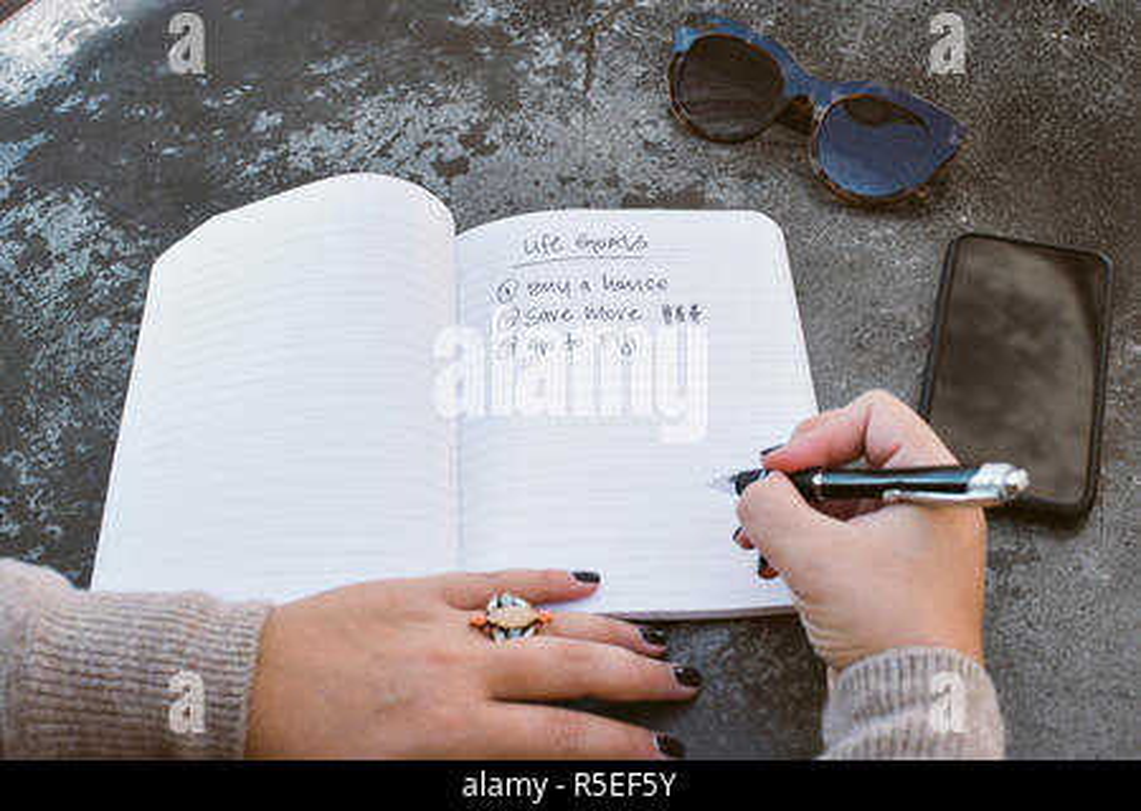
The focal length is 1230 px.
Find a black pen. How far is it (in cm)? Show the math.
Location: (901, 485)
Edges: (711, 482), (1028, 485)
Apparent span = √((1028 - 711)² + (485 - 482)²) = 317 px
Physical span ≈ 11.6 cm
Depth = focal length · physical span / apparent span = 1230 · 11.6 / 317 = 45.0 cm
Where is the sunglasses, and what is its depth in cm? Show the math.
Location: (825, 110)
Edges: (670, 54), (941, 166)
Apparent span = √((941 - 670)² + (166 - 54)²) = 293 px
Physical span ≈ 14.8 cm
Depth = focal length · physical span / apparent span = 1230 · 14.8 / 293 = 62.1 cm
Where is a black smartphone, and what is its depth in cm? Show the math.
Location: (1023, 363)
Edges: (1005, 236), (1043, 515)
Apparent span = √((1043 - 1005)² + (515 - 236)²) = 282 px
Physical span ≈ 12.5 cm
Depth = focal length · physical span / apparent span = 1230 · 12.5 / 282 = 54.5 cm
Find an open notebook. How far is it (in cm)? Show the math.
Location: (384, 383)
Edges: (125, 414), (810, 383)
Apparent span = √((810 - 125)² + (414 - 383)²) = 686 px
Physical span ≈ 29.8 cm
Depth = focal length · physical span / apparent span = 1230 · 29.8 / 686 = 53.4 cm
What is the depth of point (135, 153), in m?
0.654
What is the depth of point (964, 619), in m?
0.456
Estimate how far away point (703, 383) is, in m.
0.544
